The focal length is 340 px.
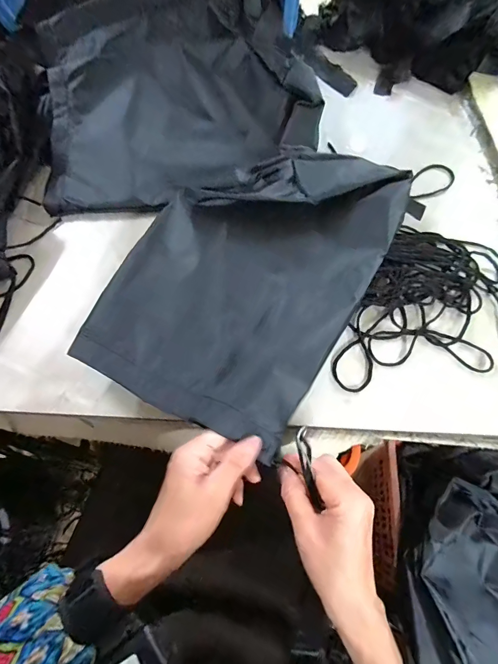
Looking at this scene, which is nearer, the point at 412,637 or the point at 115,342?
the point at 115,342

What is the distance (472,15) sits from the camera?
1.892 ft

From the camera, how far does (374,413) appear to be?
0.362m

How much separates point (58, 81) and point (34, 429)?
20.57 inches

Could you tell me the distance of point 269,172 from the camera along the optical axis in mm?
449

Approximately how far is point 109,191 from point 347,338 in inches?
15.49

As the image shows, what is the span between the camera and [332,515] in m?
0.264

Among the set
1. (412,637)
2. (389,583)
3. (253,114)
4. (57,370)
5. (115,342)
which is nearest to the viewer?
(115,342)

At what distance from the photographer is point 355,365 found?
0.382 m

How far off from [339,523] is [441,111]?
67.4cm

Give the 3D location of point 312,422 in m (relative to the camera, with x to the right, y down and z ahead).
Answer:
(0.066, 0.095, 0.355)

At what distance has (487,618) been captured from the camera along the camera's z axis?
0.585 metres

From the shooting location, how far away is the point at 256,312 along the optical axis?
371 mm

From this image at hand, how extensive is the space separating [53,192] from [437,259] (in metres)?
0.533

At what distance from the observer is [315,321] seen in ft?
1.224

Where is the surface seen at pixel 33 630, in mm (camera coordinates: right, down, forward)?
(-151, 209, 237)

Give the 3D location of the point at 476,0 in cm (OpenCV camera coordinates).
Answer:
(38.4, -55.9, 57.0)

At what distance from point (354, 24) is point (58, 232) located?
651 mm

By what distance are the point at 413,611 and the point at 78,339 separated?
2.338 feet

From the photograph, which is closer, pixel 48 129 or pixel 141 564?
pixel 141 564

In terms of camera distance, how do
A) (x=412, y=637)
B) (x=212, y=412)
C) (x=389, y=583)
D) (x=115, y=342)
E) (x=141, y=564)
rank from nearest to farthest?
1. (x=141, y=564)
2. (x=212, y=412)
3. (x=115, y=342)
4. (x=412, y=637)
5. (x=389, y=583)

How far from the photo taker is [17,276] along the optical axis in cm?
43.4

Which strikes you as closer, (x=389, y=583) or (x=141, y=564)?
(x=141, y=564)
